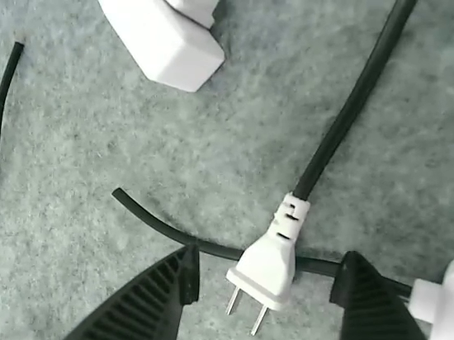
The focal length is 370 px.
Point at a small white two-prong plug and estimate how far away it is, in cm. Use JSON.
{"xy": [266, 266], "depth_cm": 13.1}
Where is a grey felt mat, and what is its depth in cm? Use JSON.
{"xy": [83, 148], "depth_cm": 19.1}
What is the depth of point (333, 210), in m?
0.131
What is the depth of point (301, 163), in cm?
13.5
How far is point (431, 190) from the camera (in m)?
0.115
